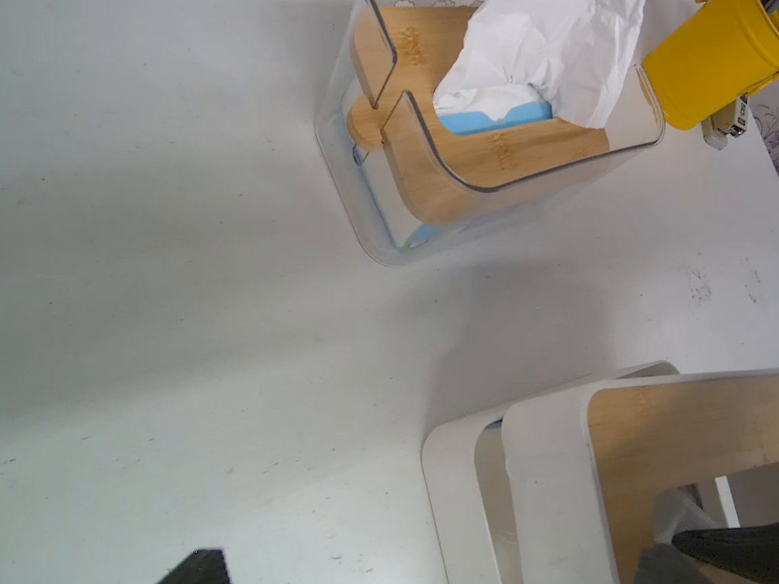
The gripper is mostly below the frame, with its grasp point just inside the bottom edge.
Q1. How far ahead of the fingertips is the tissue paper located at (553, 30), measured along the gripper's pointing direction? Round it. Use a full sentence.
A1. The forward distance from the fingertips along the approach axis to the tissue paper located at (553, 30) is 24 cm.

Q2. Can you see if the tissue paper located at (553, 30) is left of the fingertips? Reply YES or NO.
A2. NO

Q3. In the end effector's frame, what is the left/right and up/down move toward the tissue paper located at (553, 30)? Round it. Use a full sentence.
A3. Move the gripper 7 cm to the right and 10 cm up.

